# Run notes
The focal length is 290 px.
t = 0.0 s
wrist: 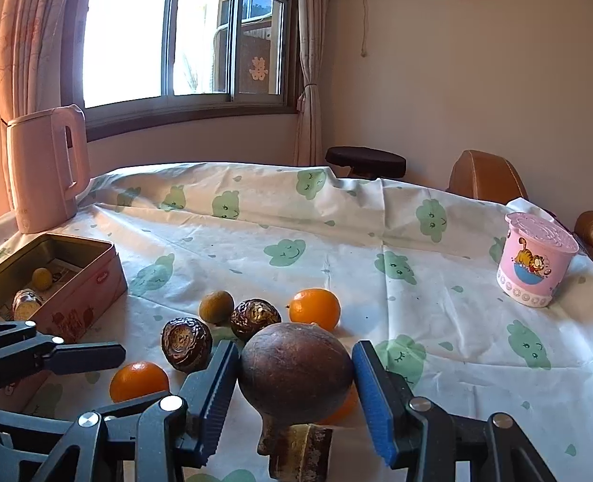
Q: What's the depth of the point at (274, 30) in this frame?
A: approximately 1892 mm
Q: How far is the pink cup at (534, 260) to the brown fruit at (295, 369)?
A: approximately 293 mm
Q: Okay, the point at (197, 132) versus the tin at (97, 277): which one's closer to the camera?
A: the tin at (97, 277)
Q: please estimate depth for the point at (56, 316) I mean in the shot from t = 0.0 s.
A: approximately 163 mm
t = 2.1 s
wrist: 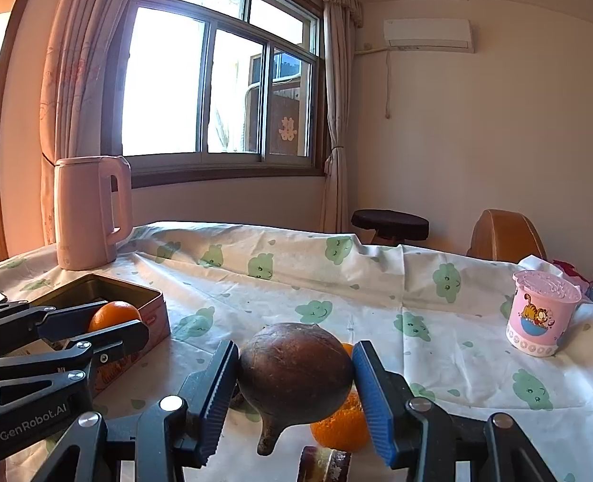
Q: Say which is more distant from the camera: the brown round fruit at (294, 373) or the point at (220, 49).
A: the point at (220, 49)
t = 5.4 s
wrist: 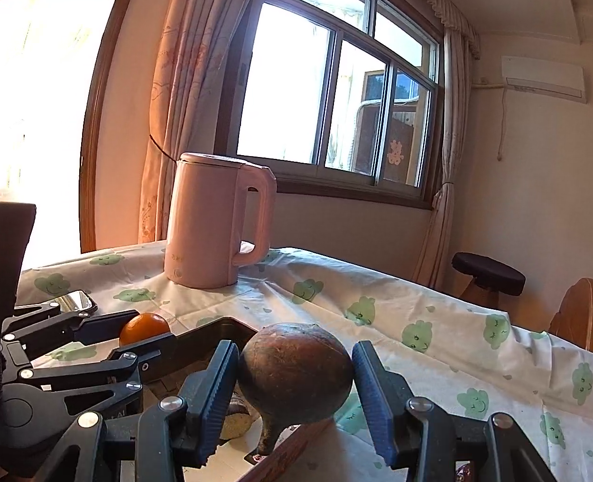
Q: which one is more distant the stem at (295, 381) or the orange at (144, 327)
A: the orange
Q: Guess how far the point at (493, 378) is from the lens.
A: approximately 290 mm
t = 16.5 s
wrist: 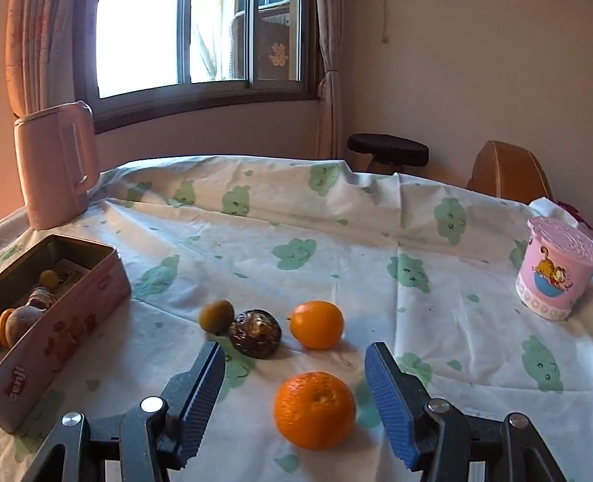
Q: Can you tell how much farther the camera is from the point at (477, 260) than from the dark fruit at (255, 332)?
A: approximately 115 mm
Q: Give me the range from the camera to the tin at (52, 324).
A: approximately 159 mm
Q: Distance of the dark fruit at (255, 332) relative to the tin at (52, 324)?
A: approximately 164 mm
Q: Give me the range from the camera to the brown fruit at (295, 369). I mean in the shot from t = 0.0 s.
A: approximately 96 mm
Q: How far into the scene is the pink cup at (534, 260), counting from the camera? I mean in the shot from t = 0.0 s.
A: approximately 236 mm
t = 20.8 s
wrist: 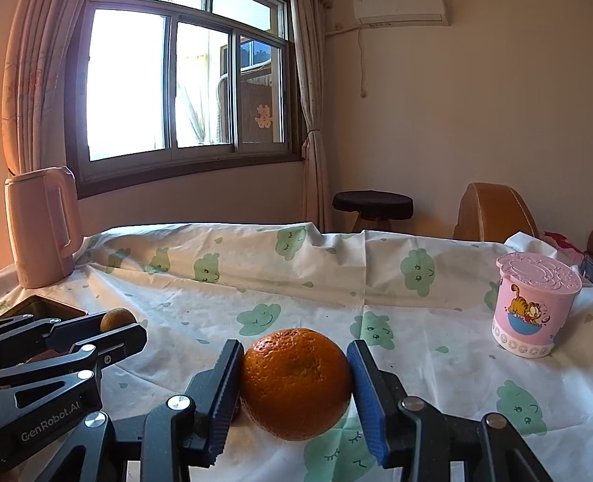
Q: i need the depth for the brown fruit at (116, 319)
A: approximately 154 mm
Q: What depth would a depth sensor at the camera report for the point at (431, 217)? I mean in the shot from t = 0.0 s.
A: approximately 360 mm
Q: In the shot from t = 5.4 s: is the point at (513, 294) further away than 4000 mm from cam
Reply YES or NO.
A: NO
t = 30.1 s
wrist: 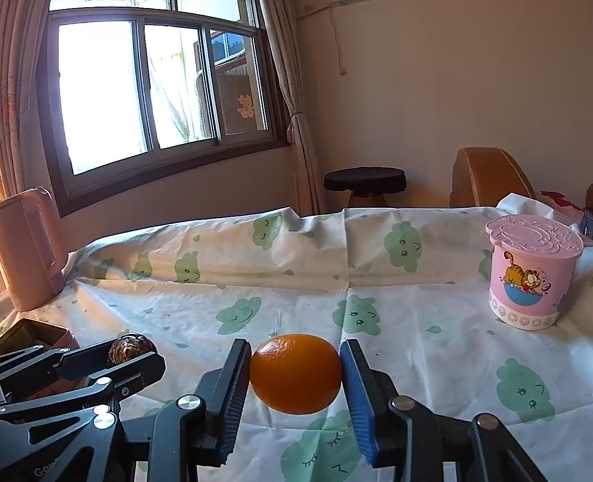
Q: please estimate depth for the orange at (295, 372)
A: approximately 101 mm
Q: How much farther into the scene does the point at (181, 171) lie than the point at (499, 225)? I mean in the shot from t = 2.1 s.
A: approximately 268 mm
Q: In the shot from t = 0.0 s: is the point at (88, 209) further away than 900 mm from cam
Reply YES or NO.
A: NO
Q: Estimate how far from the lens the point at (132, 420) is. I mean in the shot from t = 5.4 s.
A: approximately 64 mm
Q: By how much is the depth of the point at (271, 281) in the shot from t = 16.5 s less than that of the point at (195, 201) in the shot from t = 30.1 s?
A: 1334 mm
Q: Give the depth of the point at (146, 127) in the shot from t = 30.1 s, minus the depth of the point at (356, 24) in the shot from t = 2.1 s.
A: -897 mm
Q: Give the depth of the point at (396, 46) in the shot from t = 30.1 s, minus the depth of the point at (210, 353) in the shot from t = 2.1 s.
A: 1598 mm
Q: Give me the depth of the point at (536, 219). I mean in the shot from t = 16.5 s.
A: approximately 248 mm
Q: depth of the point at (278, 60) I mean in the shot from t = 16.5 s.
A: approximately 1887 mm
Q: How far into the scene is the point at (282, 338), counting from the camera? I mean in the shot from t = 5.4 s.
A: approximately 105 mm
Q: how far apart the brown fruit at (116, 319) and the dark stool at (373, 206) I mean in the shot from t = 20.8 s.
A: approximately 1921 mm
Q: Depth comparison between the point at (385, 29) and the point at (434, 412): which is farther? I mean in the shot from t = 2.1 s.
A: the point at (385, 29)
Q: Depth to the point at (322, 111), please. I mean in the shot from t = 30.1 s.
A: approximately 2389 mm
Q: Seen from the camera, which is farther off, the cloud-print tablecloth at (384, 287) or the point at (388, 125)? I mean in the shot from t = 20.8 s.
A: the point at (388, 125)
